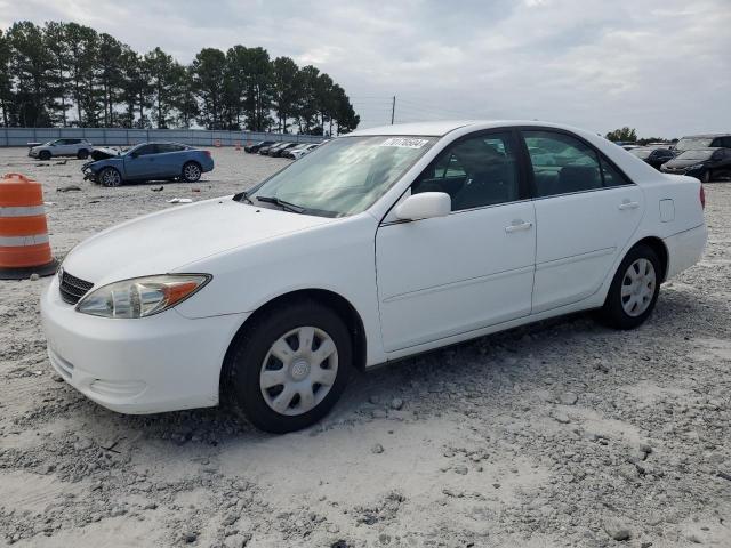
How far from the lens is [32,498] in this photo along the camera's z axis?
264cm

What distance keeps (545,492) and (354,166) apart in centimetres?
225

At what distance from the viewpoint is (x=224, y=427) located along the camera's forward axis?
328 cm

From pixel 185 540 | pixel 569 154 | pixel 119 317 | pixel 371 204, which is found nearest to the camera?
pixel 185 540

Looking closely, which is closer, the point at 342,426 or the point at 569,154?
the point at 342,426

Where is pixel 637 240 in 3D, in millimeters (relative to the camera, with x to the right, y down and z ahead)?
(2067, -256, 4590)

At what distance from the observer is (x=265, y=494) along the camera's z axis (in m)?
2.70

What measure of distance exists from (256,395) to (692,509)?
6.66 feet

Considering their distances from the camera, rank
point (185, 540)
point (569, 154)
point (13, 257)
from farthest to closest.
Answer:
point (13, 257)
point (569, 154)
point (185, 540)

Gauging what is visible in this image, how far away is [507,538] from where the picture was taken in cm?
241

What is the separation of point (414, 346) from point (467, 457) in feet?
2.49

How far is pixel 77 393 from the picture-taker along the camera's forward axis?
3.64m

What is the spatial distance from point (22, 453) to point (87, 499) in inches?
23.7

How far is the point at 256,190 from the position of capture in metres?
4.32

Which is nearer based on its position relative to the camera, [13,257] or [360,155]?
[360,155]

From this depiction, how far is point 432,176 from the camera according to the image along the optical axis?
3641 millimetres

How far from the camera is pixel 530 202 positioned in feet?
13.1

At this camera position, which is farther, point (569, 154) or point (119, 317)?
point (569, 154)

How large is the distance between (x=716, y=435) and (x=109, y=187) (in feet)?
56.9

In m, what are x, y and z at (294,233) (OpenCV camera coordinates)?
(-0.37, -0.21, 3.15)

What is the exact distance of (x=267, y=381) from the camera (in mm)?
3049

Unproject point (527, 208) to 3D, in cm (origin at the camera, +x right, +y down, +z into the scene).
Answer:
(106, -43, 396)

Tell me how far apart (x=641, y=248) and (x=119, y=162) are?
16.8 metres
